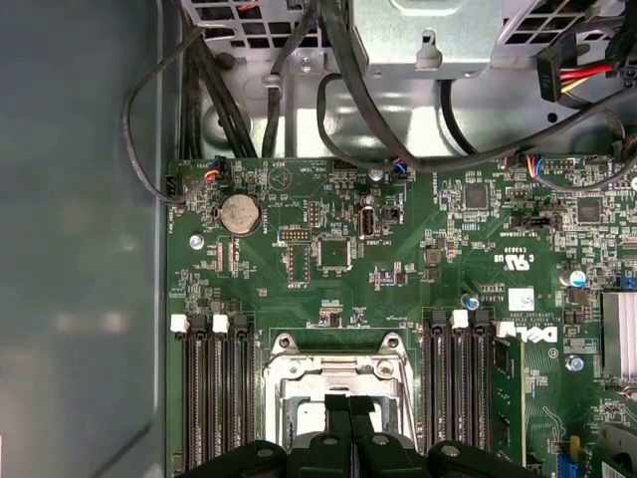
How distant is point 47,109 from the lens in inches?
4.89

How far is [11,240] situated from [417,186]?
171 mm

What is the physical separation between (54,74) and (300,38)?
11.5cm

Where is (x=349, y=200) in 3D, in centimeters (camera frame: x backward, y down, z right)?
(-20.6, -2.3, 1.6)

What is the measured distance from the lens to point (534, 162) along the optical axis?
0.185 meters

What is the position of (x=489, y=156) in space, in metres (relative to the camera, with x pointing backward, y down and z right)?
(-0.196, -0.044, 0.085)

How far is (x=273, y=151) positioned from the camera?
0.223 meters

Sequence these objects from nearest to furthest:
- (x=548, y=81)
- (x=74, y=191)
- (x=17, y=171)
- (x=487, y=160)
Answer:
(x=17, y=171) < (x=74, y=191) < (x=548, y=81) < (x=487, y=160)

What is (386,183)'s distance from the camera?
206mm

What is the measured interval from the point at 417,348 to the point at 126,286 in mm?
143

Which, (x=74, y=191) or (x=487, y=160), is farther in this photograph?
(x=487, y=160)

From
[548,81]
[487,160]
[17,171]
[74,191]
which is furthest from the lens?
[487,160]

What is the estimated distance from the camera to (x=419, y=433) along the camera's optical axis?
0.200m

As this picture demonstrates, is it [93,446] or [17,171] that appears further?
[93,446]

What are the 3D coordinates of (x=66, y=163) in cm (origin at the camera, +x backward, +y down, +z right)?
(-13.3, -2.8, -8.6)

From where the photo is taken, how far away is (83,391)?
141 millimetres

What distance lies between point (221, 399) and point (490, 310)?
14.6 cm

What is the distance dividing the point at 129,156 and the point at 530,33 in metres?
0.207

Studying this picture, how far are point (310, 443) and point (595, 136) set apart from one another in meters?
0.225

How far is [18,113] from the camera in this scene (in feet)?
0.369

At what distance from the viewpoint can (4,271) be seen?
107 mm

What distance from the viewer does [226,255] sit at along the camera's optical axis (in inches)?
8.15
